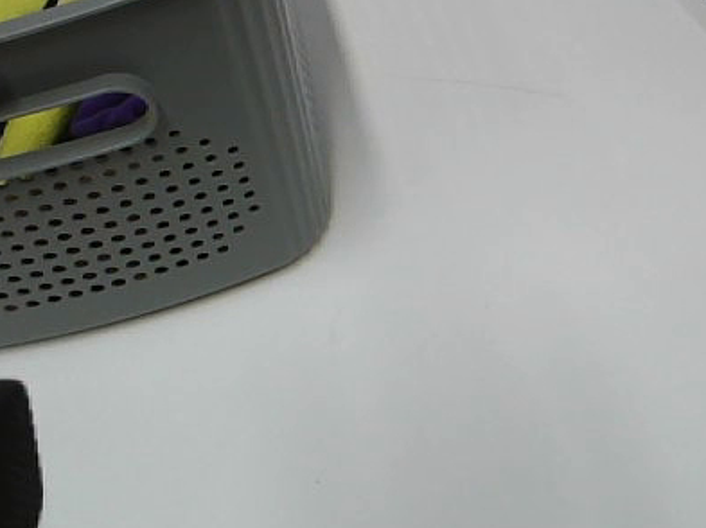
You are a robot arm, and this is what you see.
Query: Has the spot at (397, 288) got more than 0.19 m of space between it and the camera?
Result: yes
